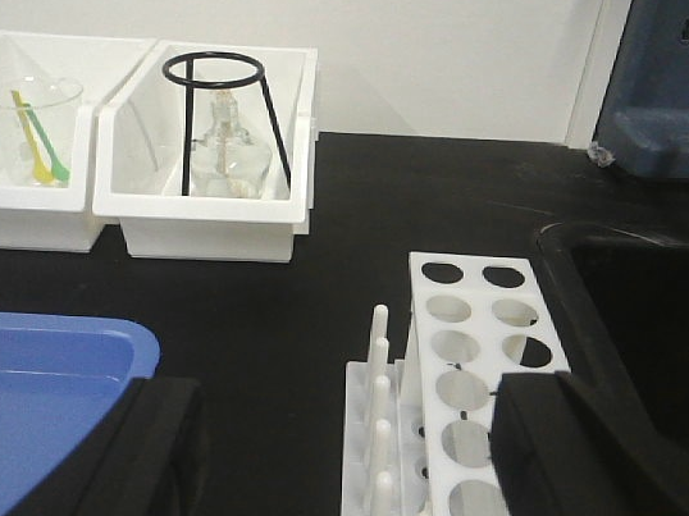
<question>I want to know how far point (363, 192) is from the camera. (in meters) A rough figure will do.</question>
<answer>0.62 meters</answer>
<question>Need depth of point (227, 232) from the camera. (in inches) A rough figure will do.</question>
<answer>19 inches</answer>
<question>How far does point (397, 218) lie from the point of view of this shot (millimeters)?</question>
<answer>580 millimeters</answer>
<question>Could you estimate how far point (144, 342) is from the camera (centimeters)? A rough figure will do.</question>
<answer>39 centimeters</answer>
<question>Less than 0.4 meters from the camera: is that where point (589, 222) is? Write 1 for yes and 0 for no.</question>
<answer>0</answer>
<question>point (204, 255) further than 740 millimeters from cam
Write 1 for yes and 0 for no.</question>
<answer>0</answer>
